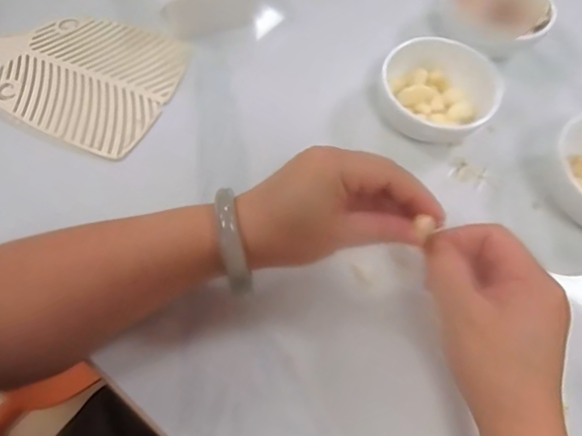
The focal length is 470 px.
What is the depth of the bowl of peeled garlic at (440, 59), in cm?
39.9
